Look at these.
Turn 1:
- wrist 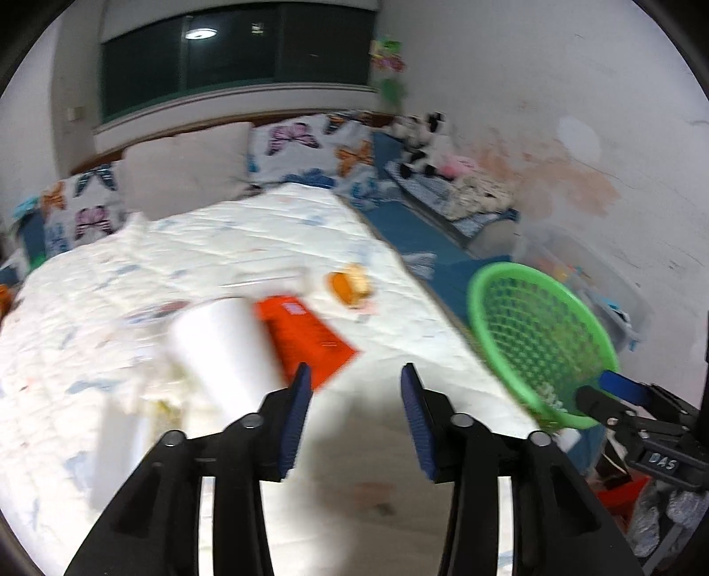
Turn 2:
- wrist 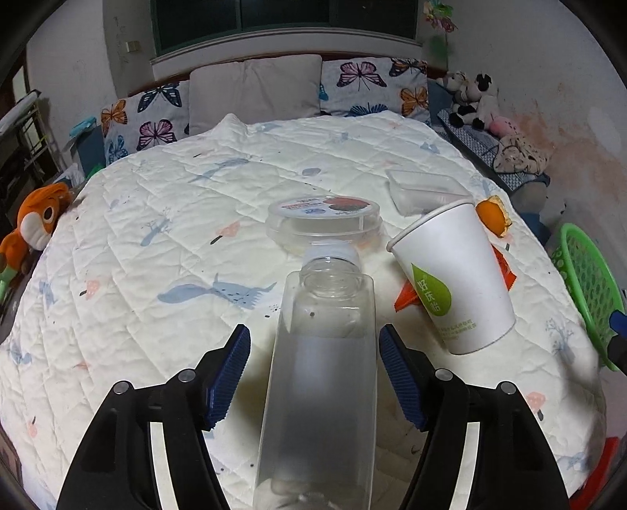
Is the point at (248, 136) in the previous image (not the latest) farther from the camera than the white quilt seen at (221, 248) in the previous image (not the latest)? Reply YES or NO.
YES
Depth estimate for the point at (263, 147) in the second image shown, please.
32.7 centimetres
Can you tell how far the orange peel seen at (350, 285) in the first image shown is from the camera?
27.8 centimetres
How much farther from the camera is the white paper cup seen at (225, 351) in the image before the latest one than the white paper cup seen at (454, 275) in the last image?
4.3 centimetres
